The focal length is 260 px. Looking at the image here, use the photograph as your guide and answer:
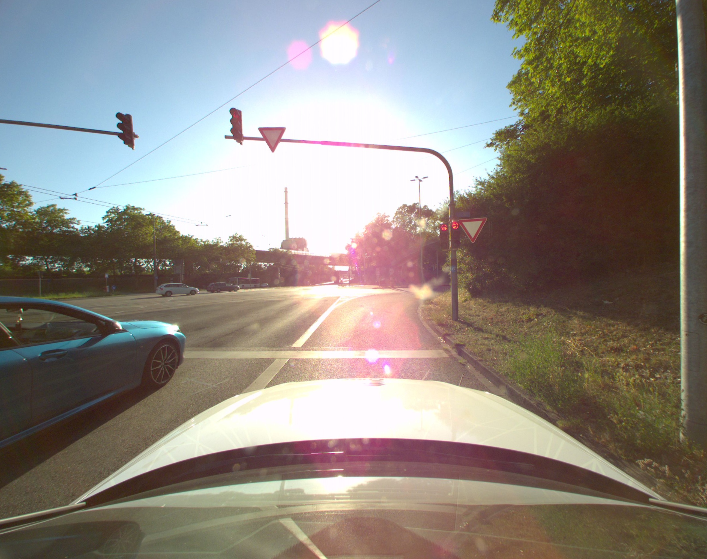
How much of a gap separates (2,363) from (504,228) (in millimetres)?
11212

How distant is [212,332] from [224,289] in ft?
116

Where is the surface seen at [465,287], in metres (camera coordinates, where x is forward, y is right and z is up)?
(12.56, 5.07, -0.45)

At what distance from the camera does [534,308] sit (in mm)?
7291

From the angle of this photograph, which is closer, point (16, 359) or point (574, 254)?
point (16, 359)

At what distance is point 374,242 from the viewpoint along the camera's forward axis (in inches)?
3064

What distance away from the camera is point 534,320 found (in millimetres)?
6481

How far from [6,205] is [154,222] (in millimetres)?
25691

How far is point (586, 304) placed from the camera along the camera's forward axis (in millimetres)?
6198

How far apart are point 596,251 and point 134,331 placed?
423 inches

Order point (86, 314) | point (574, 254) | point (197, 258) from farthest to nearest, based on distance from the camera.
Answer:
point (197, 258), point (574, 254), point (86, 314)

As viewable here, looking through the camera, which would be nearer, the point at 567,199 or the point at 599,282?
the point at 599,282

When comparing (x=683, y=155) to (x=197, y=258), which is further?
(x=197, y=258)

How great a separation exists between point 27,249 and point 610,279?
80.7m

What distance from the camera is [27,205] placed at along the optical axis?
33421 mm

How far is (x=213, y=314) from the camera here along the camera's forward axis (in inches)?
476

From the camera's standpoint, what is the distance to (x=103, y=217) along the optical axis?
56.8 m

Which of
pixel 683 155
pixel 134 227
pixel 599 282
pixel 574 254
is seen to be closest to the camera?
pixel 683 155

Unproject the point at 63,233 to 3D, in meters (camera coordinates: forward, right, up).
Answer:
(52.43, -58.56, 8.76)

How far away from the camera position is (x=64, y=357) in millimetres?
2487

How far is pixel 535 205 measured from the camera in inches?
348

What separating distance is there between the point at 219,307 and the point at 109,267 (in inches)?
2395

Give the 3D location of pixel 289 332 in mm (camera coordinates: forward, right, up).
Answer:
(7466, -1947, -1531)
